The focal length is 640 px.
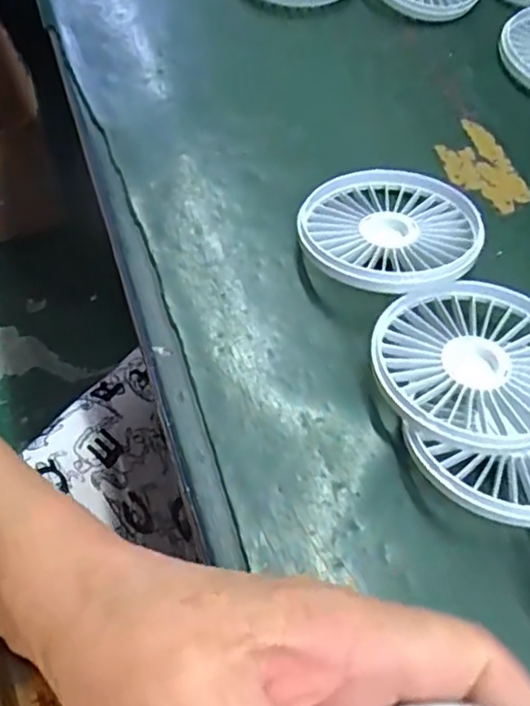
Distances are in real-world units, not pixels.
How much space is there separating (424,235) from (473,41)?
0.196m

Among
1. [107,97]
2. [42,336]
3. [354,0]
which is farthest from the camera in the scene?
[42,336]

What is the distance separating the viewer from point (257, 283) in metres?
0.316

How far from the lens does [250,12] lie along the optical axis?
1.422ft

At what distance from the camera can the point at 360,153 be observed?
0.370 m

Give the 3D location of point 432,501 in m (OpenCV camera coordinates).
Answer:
(0.070, 0.062, 0.268)

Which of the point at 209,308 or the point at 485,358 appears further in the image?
the point at 209,308

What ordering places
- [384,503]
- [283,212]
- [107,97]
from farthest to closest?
[107,97] > [283,212] > [384,503]

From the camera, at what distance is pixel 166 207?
0.339 m

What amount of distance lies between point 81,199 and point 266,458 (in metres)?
0.983

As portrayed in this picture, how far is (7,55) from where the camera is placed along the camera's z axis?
3.771 feet

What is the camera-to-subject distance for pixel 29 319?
111.8 cm

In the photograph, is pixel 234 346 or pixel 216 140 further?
pixel 216 140

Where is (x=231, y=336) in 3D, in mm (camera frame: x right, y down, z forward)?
(-16, -8, 302)

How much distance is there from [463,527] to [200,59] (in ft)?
1.021

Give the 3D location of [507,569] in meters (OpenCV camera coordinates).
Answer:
(0.097, 0.087, 0.256)

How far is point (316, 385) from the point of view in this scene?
29.1 cm

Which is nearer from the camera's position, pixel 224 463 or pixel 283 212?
pixel 224 463

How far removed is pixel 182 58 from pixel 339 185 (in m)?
0.142

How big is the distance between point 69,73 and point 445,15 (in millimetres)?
253

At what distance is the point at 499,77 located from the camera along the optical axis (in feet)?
1.354

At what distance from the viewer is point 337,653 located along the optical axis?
0.485 feet

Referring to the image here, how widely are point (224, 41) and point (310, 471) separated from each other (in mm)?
290
